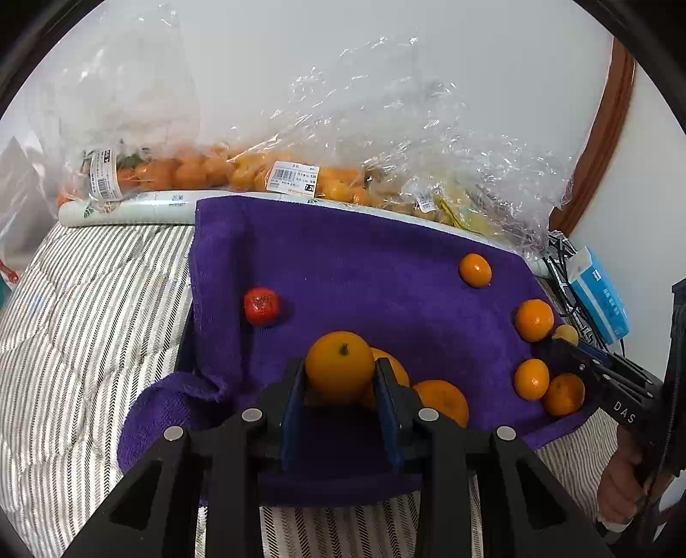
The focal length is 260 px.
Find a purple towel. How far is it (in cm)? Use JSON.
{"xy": [382, 280], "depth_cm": 22.1}
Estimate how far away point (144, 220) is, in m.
0.197
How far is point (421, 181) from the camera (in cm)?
28.1
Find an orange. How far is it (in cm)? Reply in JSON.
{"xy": [339, 363], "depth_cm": 10.4}
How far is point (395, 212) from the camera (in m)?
0.259
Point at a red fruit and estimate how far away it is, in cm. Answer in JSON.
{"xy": [260, 304], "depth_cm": 15.1}
